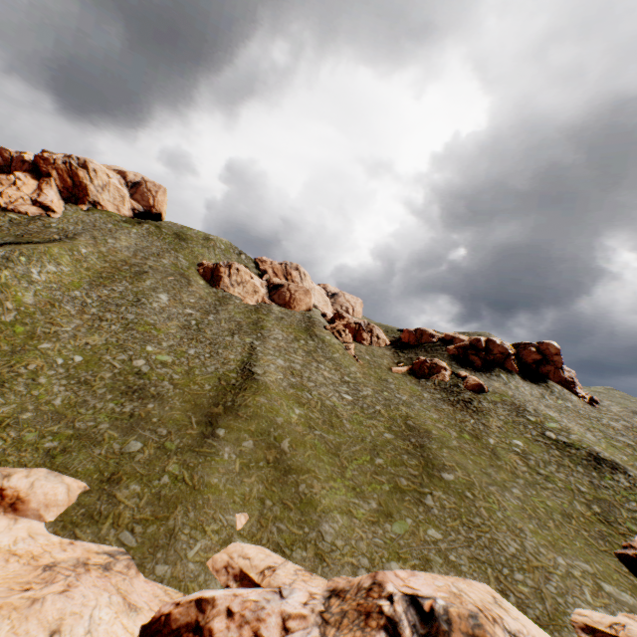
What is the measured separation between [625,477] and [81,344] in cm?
6052

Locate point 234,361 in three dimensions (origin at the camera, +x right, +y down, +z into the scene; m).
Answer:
(-10.64, 5.48, 40.28)

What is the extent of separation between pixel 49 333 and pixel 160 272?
2594 cm

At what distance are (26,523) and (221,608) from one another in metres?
13.4

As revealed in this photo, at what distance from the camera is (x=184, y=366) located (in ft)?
122

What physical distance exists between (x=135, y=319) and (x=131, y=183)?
53.1 m

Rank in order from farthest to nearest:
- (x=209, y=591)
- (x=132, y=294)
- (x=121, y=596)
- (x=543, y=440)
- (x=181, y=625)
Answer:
(x=132, y=294), (x=543, y=440), (x=121, y=596), (x=209, y=591), (x=181, y=625)

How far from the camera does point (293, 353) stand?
46.7 metres

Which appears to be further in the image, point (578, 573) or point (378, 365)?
point (378, 365)

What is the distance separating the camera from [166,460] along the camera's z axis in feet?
78.5

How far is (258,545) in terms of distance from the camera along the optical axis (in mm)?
19531

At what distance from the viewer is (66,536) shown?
1762 cm

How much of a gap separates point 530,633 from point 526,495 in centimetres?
2038

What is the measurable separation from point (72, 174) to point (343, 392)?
7378 centimetres

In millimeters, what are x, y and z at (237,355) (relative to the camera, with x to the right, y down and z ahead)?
(-10641, 4896, 41781)

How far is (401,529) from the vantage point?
2291 cm

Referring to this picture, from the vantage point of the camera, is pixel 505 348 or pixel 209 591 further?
pixel 505 348

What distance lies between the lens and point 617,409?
6800cm

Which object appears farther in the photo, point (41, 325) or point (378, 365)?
point (378, 365)

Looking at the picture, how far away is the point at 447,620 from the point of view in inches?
477

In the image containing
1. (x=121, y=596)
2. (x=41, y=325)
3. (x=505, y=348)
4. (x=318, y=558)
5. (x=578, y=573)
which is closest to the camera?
(x=121, y=596)

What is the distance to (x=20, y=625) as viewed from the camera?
1017 centimetres

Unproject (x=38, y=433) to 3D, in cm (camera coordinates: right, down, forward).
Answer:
(-2119, 870, 2409)
